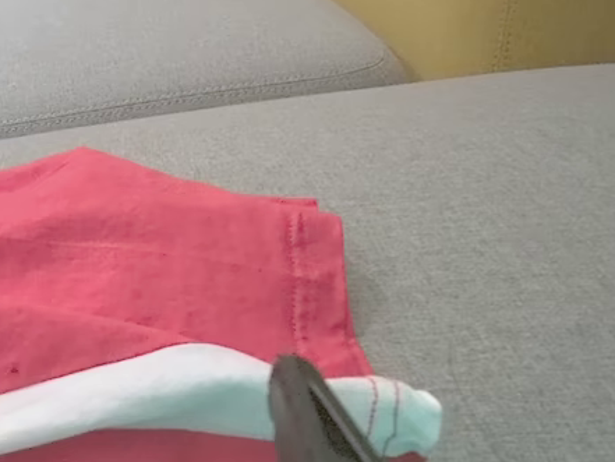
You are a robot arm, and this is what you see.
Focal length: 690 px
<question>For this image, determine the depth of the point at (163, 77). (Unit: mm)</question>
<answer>637 mm.</answer>
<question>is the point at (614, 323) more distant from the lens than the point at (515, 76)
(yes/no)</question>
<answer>No.</answer>
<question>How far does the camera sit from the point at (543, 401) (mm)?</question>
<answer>221 mm.</answer>
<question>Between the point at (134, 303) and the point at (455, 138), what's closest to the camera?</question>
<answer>The point at (134, 303).</answer>
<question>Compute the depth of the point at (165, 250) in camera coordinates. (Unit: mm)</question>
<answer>223 mm.</answer>
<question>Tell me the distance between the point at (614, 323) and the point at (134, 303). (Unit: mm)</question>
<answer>156 mm.</answer>
